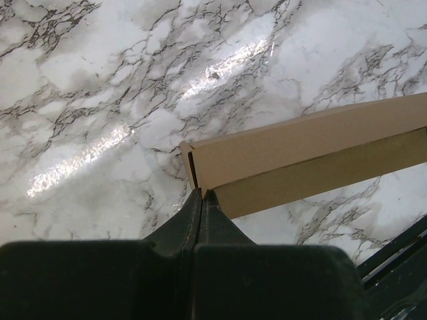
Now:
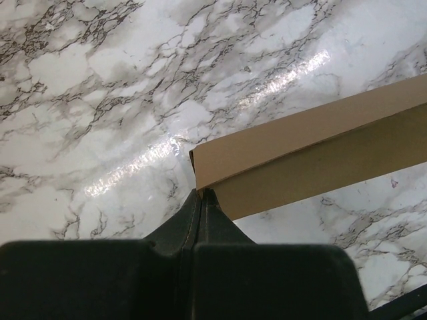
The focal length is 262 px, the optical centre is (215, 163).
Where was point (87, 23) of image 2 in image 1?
[33, 24]
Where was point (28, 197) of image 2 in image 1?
out of view
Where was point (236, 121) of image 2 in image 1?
[208, 128]
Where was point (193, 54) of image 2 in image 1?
[160, 61]
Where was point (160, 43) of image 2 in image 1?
[123, 49]
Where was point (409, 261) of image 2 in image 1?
[360, 239]
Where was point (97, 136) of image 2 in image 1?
[59, 152]
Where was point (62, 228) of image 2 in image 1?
hidden
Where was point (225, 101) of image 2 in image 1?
[196, 108]
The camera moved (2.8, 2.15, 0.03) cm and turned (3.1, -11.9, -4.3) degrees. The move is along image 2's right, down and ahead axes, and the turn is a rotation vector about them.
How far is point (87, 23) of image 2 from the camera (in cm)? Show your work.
Match in image 1: (33, 24)
Lens distortion: small
With the camera's turn undone = (33, 24) rotated by (-3.1, 11.9, 4.3) degrees = (116, 45)
Disparity in x = 116 − 87 = 29 px
Pixels from centre = 116 − 215 = -99 px
Depth = (focal length × move right − pixels from centre × move ahead) ÷ disparity = (262 × 2.8 − (-99) × 0.03) ÷ 29 = (733.6 − (-2.97)) ÷ 29 = 736.57 ÷ 29 = 25.4 cm
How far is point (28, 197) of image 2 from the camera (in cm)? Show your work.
Match in image 1: out of view, so can't triangulate
Depth ≈ 25.8 cm
